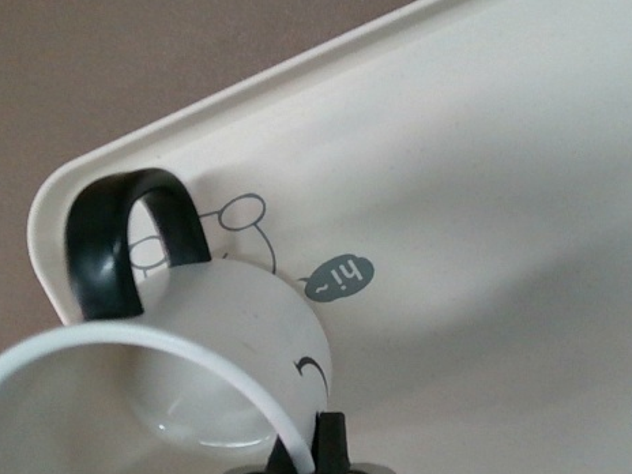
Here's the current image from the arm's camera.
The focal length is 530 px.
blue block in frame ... No.
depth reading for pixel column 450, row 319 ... 20 cm.
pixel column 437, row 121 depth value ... 19 cm.
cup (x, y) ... column 140, row 435
